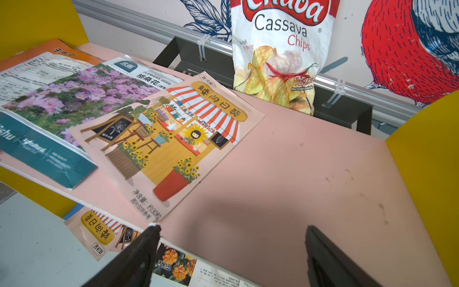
The off-center distance of the sunflower-shop seed bag at <171, 144> from the gripper centerline is 5.9 cm to the left.
The gripper's vertical error to the sunflower-shop seed bag at <171, 144>, expressed in its own frame, is 1.5 cm up.
The forward offset of the sunflower-shop seed bag at <171, 144> from the gripper's fingertips along the gripper's pointing direction is 7.7 cm.
